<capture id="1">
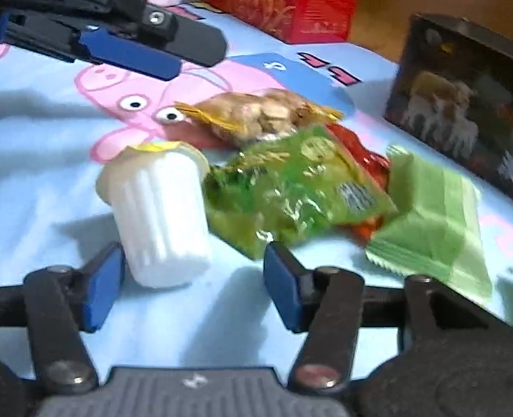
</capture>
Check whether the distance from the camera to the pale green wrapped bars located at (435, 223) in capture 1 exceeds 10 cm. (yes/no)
Yes
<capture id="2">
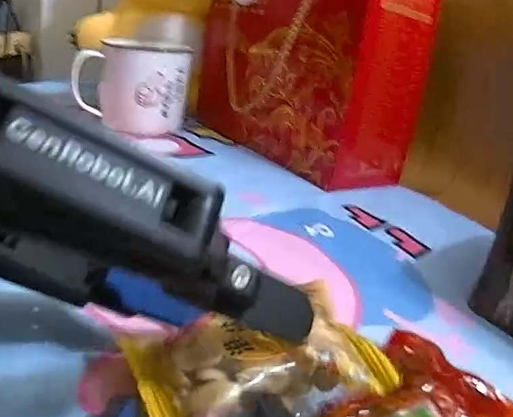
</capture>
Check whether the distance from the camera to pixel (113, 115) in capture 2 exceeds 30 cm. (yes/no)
Yes
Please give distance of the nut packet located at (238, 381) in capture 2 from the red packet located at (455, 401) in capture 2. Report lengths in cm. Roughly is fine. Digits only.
9
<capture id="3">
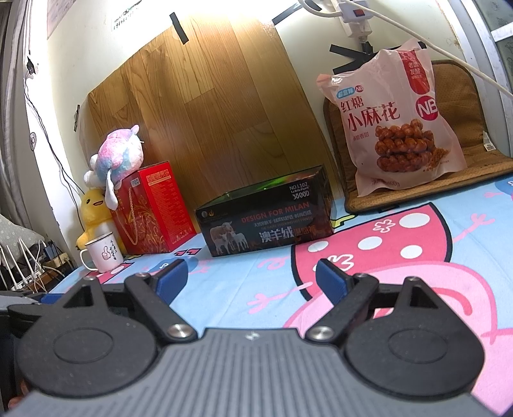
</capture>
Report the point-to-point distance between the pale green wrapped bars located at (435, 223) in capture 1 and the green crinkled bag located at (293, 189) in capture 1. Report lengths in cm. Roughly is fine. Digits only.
7
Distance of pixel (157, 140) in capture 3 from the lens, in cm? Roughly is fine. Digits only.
58
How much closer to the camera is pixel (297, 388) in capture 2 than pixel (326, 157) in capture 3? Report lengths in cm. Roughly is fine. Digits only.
33
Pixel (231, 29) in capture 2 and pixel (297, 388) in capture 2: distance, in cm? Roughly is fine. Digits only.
40
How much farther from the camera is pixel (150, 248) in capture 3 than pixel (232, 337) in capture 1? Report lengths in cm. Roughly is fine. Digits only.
39
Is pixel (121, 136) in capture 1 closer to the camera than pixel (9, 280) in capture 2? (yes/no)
No
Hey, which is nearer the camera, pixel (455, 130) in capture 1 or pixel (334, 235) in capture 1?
pixel (334, 235) in capture 1
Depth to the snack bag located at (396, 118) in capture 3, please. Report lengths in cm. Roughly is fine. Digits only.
31
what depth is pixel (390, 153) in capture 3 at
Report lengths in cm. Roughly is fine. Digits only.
33
